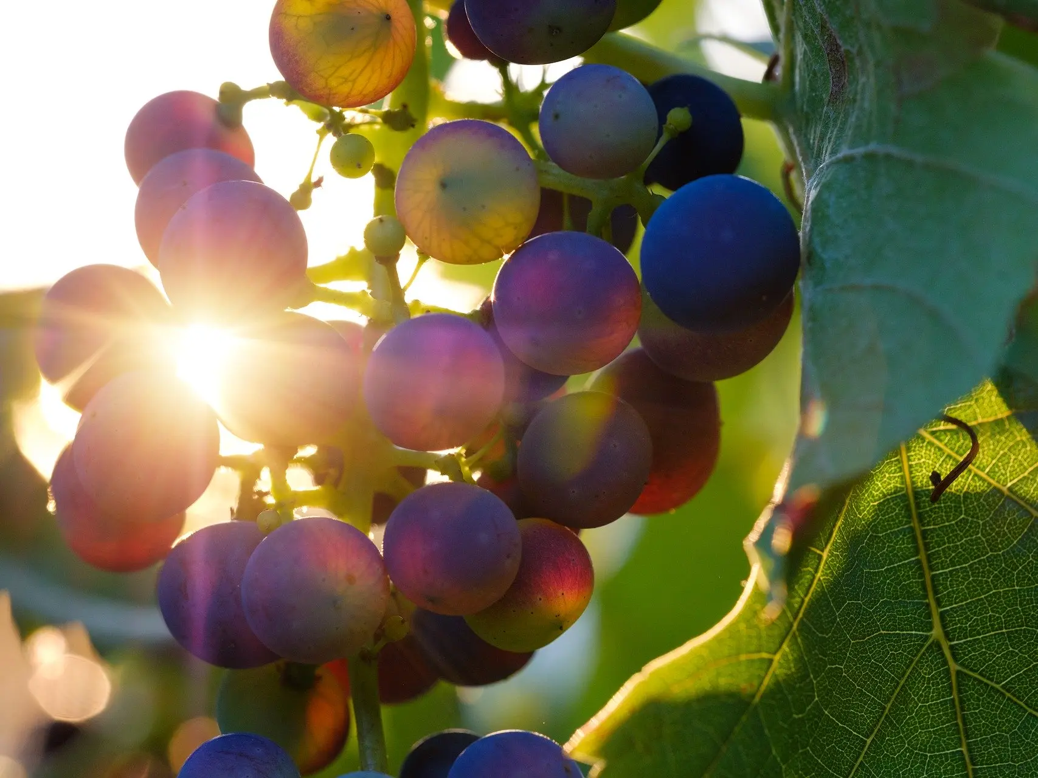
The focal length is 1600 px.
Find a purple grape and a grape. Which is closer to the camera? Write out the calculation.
Purple grape: at (315, 590), depth ≈ 14.0 cm
Grape: at (667, 428), depth ≈ 16.4 cm
Depths: 14.0 < 16.4
Answer: purple grape
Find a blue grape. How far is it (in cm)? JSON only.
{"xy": [720, 254], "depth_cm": 13.7}
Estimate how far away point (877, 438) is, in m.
0.105
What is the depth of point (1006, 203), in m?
0.112
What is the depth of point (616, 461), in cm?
15.0
